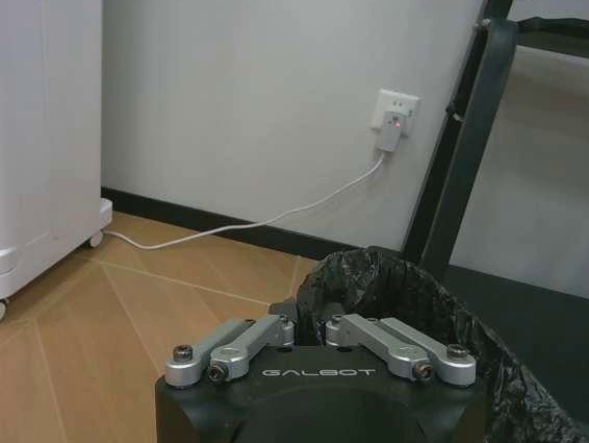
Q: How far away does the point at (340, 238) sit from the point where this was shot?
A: 40.7 in.
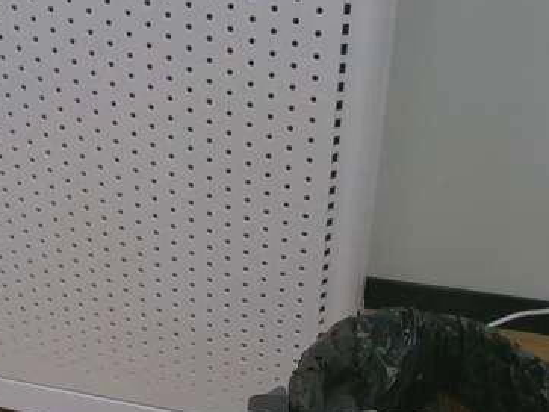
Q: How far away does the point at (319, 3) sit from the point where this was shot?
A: 18.0 in.
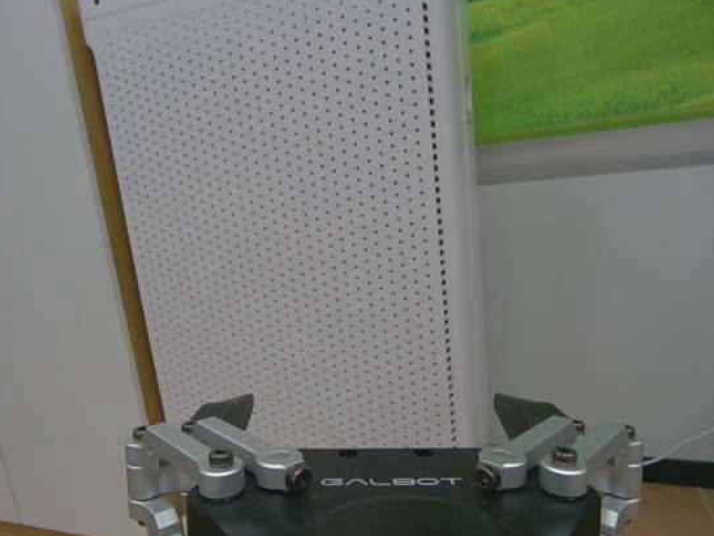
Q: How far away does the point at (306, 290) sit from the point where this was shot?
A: 30.3 in.
